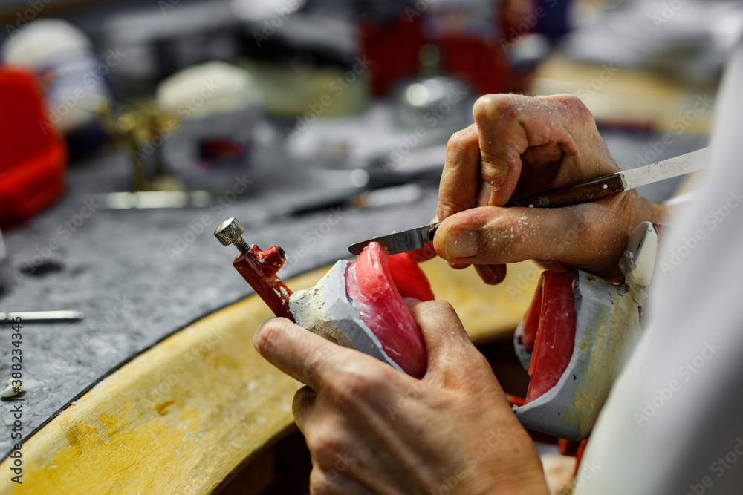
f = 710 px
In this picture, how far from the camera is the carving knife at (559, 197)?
0.307 metres
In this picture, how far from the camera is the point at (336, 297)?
0.285 metres
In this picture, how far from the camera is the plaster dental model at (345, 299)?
0.284 metres
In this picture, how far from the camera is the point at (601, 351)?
0.284 metres
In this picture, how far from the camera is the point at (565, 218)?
0.302 metres
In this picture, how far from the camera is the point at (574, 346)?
0.284 metres
